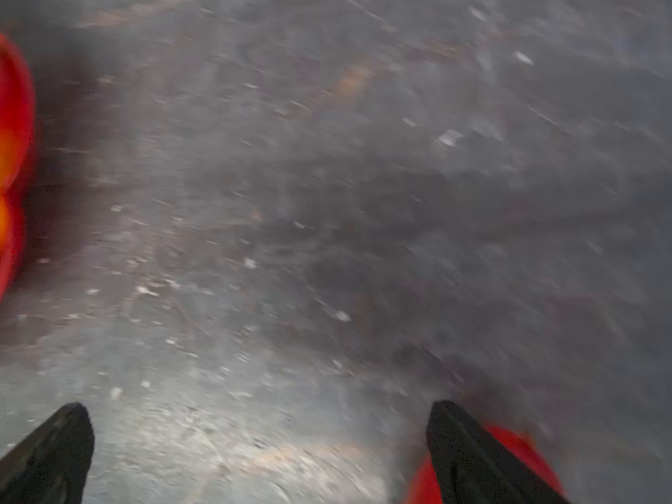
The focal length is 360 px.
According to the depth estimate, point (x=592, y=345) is 18 centimetres from the camera.
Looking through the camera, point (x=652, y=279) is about 18 centimetres away.
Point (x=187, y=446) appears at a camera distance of 18 centimetres.
